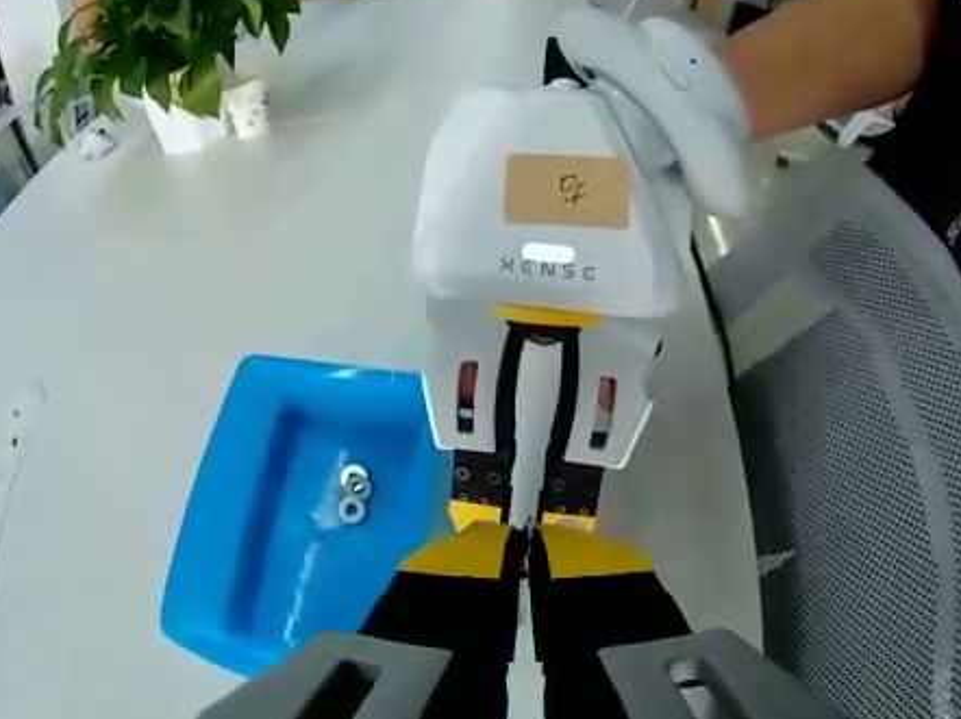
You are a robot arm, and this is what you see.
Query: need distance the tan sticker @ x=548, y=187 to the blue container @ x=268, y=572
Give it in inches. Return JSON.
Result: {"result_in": 9.6}
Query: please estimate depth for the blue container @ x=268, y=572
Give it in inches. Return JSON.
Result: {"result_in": 7.7}
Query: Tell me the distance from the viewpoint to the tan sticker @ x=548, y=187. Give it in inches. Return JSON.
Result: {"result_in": 3.5}
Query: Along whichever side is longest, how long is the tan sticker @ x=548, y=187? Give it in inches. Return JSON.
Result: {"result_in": 1.0}
